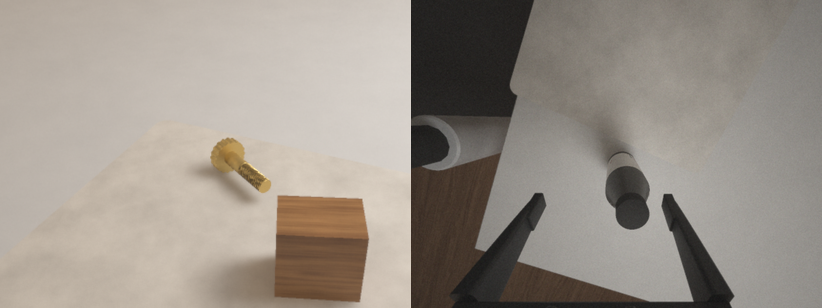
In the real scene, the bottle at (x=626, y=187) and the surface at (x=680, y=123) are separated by 17.9 centimetres, point to point.
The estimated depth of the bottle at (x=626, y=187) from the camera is 16.1 centimetres.
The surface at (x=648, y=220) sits 31.9 centimetres from the camera.
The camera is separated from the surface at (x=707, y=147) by 29.1 centimetres.
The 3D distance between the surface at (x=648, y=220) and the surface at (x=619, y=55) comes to 30.2 centimetres.
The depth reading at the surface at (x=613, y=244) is 32.8 centimetres.
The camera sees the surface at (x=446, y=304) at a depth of 126.7 centimetres.
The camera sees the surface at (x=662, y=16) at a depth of 24.6 centimetres.
